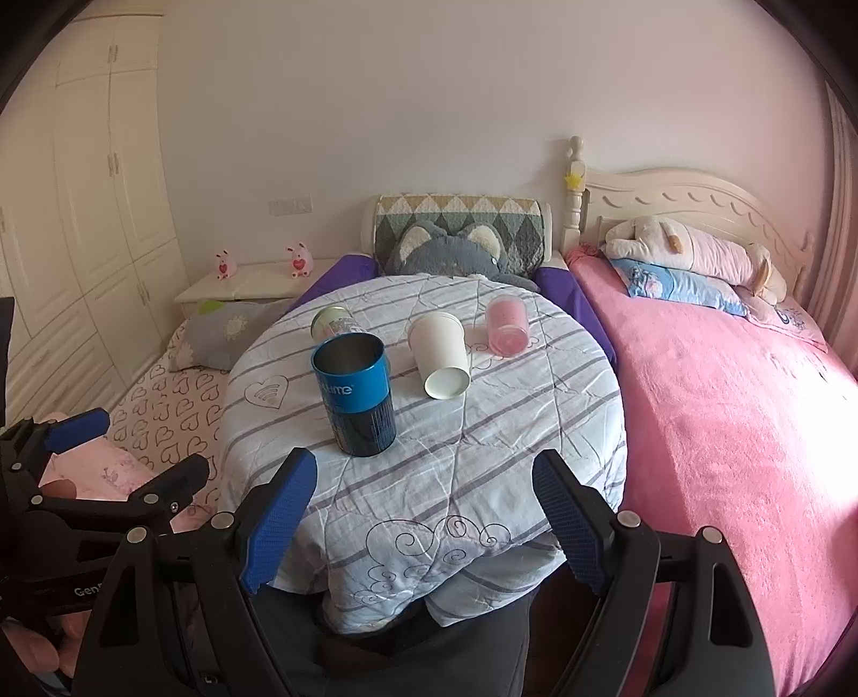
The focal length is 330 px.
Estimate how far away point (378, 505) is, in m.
0.277
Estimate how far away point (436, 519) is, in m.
0.266
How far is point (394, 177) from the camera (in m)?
1.286
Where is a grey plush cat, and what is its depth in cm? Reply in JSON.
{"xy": [451, 252], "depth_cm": 109.6}
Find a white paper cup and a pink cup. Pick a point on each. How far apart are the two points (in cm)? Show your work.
White paper cup: pixel (440, 354), depth ≈ 37.4 cm
Pink cup: pixel (507, 319), depth ≈ 42.8 cm
Offset in the image plane ≈ 10.5 cm
Depth offset = 42.8 − 37.4 = 5.4 cm
Total distance = √(offset in the image plane² + depth offset²) = √(10.5² + 5.4²) = 11.8 cm
